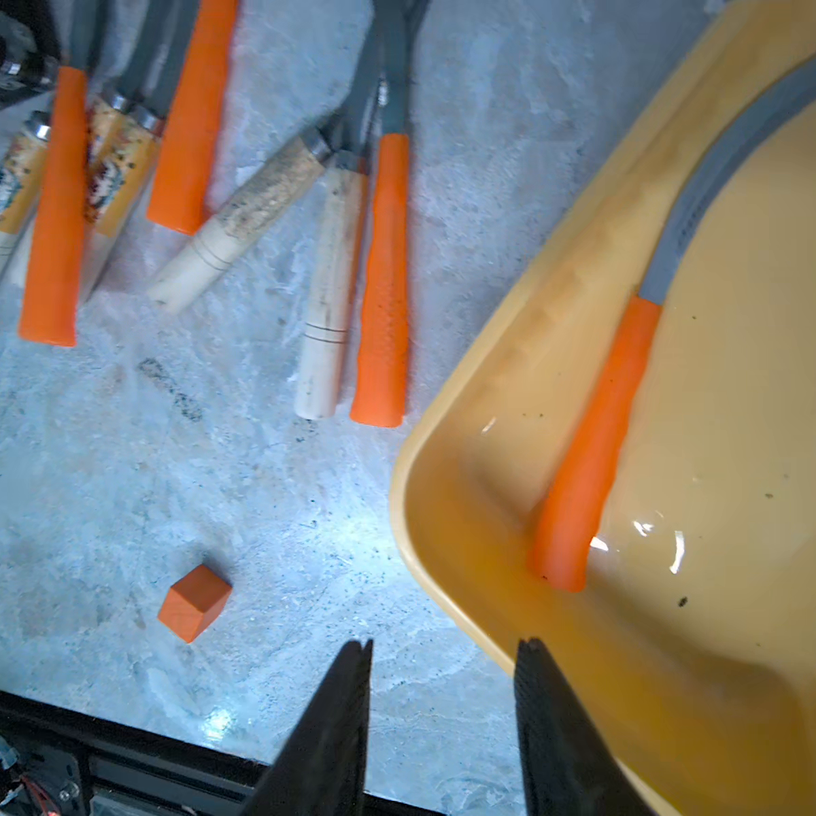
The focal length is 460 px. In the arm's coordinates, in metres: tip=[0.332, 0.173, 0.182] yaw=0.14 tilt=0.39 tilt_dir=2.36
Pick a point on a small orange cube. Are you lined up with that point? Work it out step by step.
Small orange cube: at (196, 596)
Going straight down, the gripper lands at: (507, 452)
Offset right in the image ≈ -0.204 m
Offset up in the image ≈ -0.106 m
Image right, in the arm's axes = (cos(yaw), sin(yaw)) = (cos(0.14), sin(0.14)) = (0.990, 0.140)
Image up, in the arm's axes = (-sin(yaw), cos(yaw)) = (-0.140, 0.990)
Move = offset right * image right + offset up * image up = -0.204 * (0.990, 0.140) + (-0.106) * (-0.140, 0.990) = (-0.187, -0.134) m
Goal = tip + move = (0.332, 0.173) + (-0.187, -0.134) = (0.145, 0.039) m
Distance to move = sqrt((-0.187)^2 + (-0.134)^2) = 0.230 m
Lined up (within 0.02 m)? 0.230 >= 0.02, so no
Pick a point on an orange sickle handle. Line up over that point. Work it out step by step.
Orange sickle handle: at (47, 324)
Going straight down, the gripper lands at: (507, 452)
Offset right in the image ≈ -0.255 m
Offset up in the image ≈ 0.063 m
Image right, in the arm's axes = (cos(yaw), sin(yaw)) = (cos(0.14), sin(0.14)) = (0.990, 0.140)
Image up, in the arm's axes = (-sin(yaw), cos(yaw)) = (-0.140, 0.990)
Move = offset right * image right + offset up * image up = -0.255 * (0.990, 0.140) + 0.063 * (-0.140, 0.990) = (-0.261, 0.027) m
Goal = tip + move = (0.332, 0.173) + (-0.261, 0.027) = (0.071, 0.200) m
Distance to move = sqrt((-0.261)^2 + 0.027^2) = 0.262 m
Lined up before moving (within 0.02 m)? 0.262 >= 0.02, so no
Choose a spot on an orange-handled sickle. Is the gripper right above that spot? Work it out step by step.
Orange-handled sickle: at (178, 211)
Going straight down, the gripper lands at: (507, 452)
Offset right in the image ≈ -0.191 m
Offset up in the image ≈ 0.124 m
Image right, in the arm's axes = (cos(yaw), sin(yaw)) = (cos(0.14), sin(0.14)) = (0.990, 0.140)
Image up, in the arm's axes = (-sin(yaw), cos(yaw)) = (-0.140, 0.990)
Move = offset right * image right + offset up * image up = -0.191 * (0.990, 0.140) + 0.124 * (-0.140, 0.990) = (-0.206, 0.096) m
Goal = tip + move = (0.332, 0.173) + (-0.206, 0.096) = (0.126, 0.269) m
Distance to move = sqrt((-0.206)^2 + 0.096^2) = 0.227 m
Lined up (within 0.02 m)? 0.227 >= 0.02, so no
